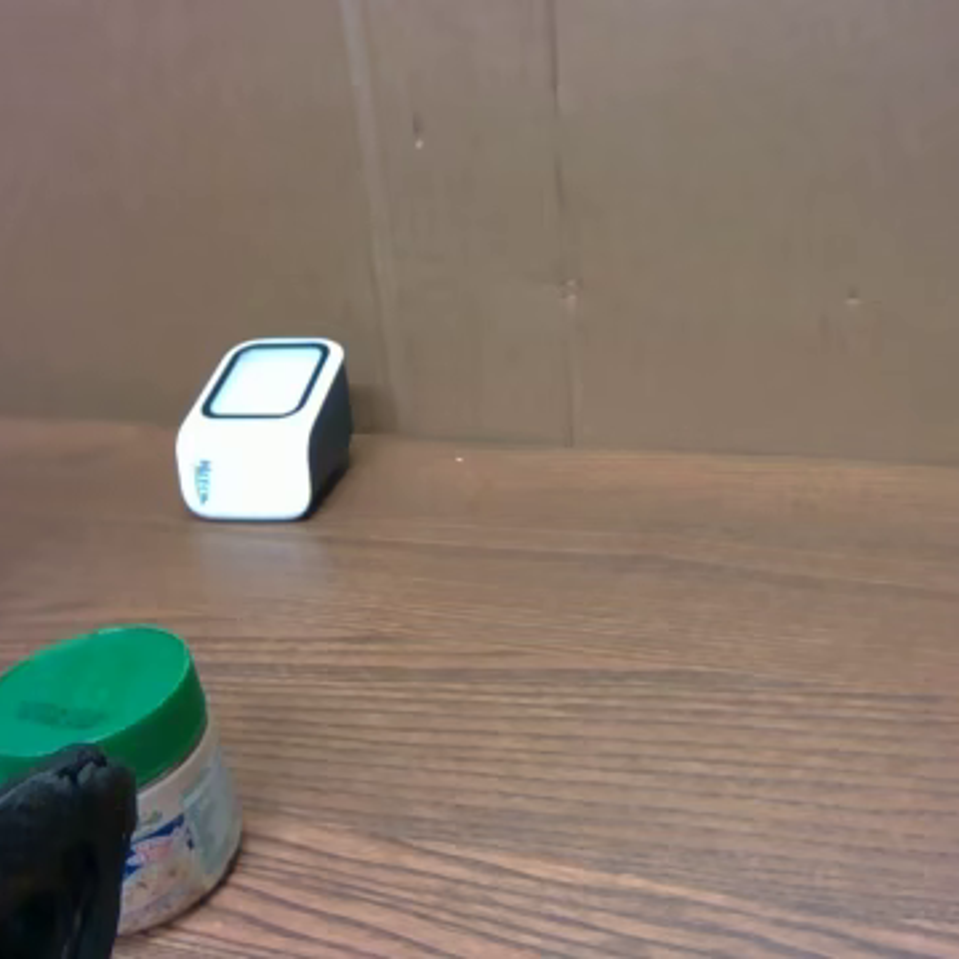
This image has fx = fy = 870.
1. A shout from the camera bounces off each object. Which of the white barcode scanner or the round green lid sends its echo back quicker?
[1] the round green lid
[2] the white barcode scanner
1
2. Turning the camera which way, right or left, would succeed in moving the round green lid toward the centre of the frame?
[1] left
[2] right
1
